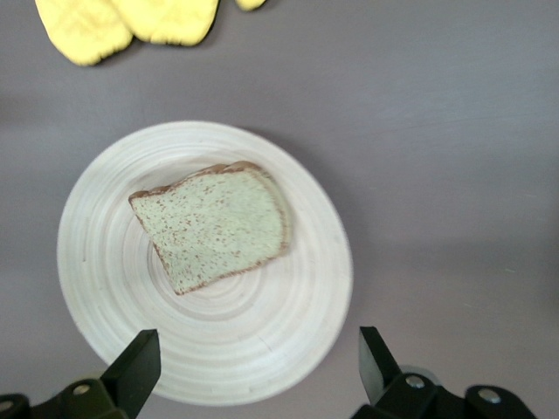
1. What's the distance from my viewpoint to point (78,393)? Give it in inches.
Point (78,393) sits about 4.0 in away.
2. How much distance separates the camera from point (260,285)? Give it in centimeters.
The camera is 36.0 cm from point (260,285).
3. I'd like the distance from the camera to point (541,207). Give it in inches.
The camera is 13.2 in from point (541,207).
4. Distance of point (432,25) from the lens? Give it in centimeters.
The camera is 31.0 cm from point (432,25).
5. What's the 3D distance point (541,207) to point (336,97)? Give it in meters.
Estimated: 0.233 m.
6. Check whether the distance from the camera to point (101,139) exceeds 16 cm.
Yes
